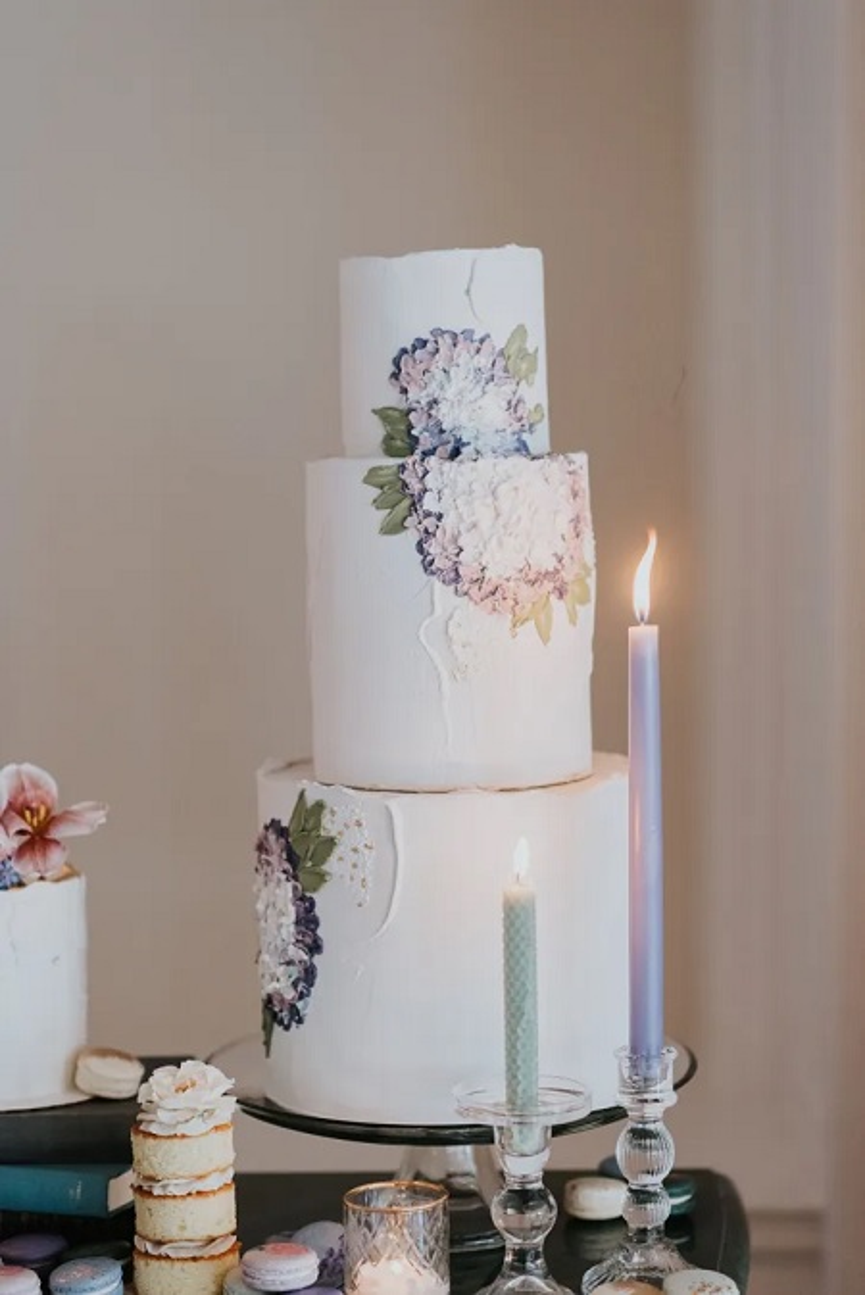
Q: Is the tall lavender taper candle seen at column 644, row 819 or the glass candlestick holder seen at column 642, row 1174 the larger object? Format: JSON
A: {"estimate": "tall lavender taper candle"}
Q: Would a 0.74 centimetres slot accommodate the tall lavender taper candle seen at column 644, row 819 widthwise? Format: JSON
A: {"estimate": false}
